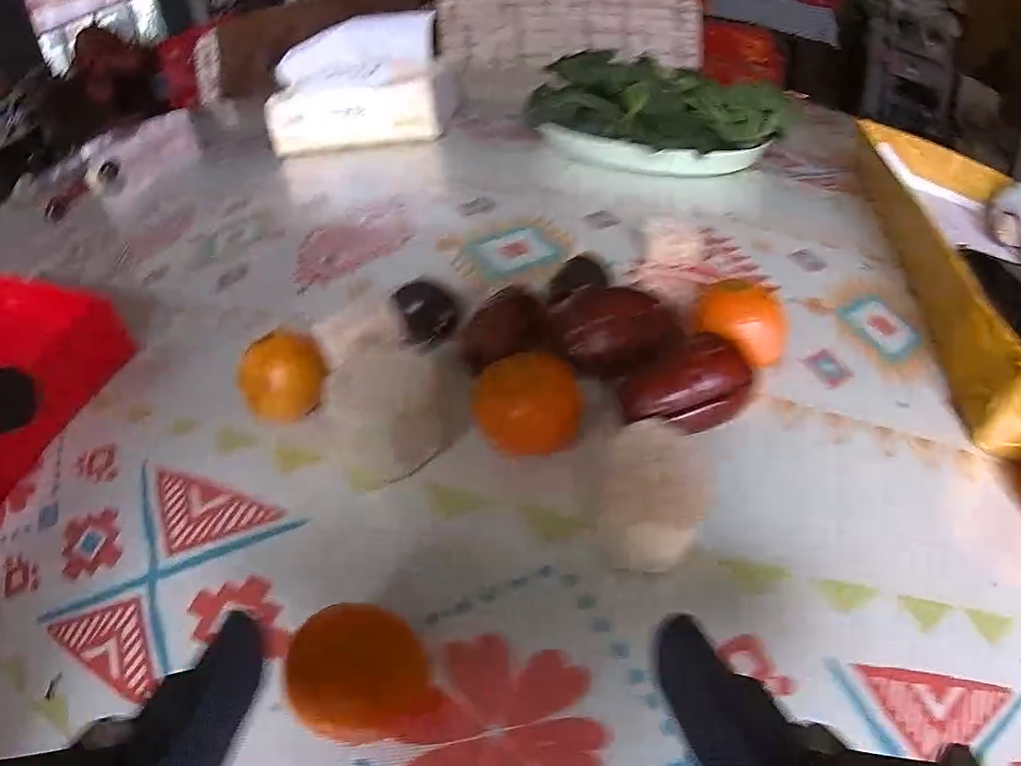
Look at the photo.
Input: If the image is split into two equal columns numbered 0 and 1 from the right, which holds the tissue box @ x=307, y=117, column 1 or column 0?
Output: column 1
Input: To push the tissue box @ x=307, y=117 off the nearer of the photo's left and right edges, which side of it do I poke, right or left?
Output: right
